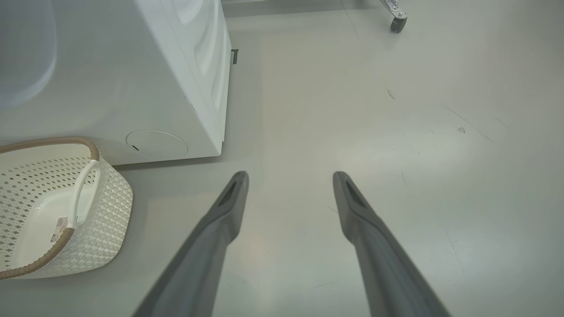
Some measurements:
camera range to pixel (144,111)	0.34 meters
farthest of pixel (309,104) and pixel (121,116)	Pixel (309,104)
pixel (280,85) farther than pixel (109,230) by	0.27 meters
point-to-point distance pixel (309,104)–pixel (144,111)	0.40 meters
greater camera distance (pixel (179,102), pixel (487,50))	Pixel (487,50)
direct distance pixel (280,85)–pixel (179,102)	0.36 meters
